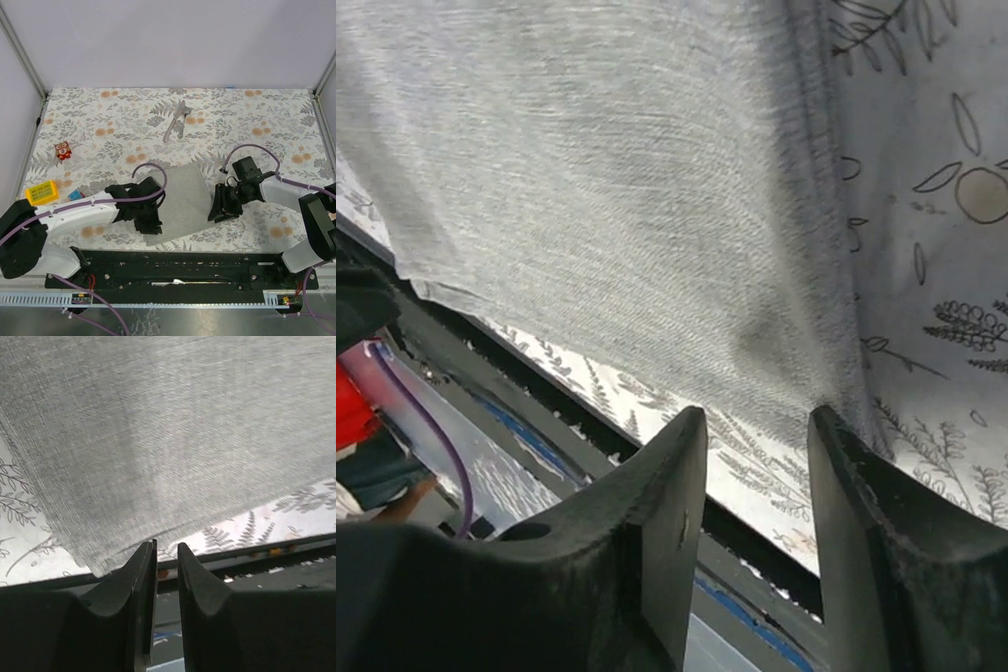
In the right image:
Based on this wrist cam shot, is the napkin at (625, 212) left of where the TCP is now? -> yes
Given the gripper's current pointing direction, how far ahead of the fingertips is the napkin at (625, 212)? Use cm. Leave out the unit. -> 4.4
